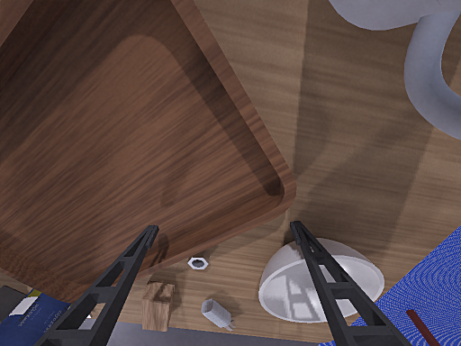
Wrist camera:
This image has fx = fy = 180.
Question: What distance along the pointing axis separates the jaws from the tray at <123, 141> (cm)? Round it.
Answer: 1

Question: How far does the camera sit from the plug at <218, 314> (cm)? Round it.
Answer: 20

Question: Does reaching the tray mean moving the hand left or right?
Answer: left

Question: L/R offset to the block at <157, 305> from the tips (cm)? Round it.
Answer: left 7

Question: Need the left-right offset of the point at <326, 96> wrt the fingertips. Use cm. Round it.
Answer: right 6

